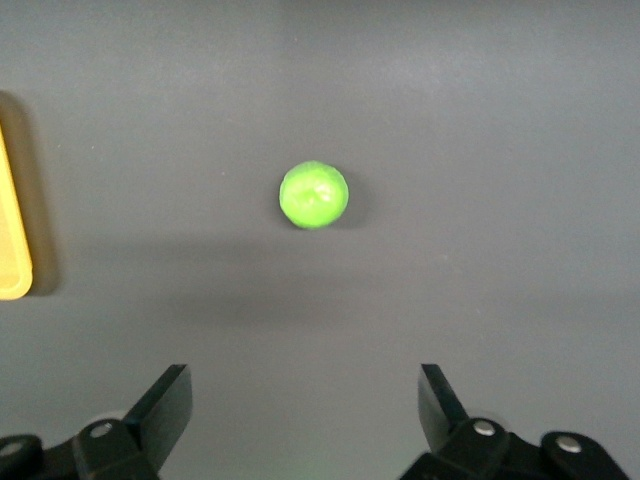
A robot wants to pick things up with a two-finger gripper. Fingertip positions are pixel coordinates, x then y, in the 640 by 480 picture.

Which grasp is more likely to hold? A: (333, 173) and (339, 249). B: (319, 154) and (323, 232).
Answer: B

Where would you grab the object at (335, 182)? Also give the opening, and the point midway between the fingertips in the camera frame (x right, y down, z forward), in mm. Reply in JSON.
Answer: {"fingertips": [[278, 174], [349, 214]], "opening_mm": 90, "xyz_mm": [-9, -52, 427]}

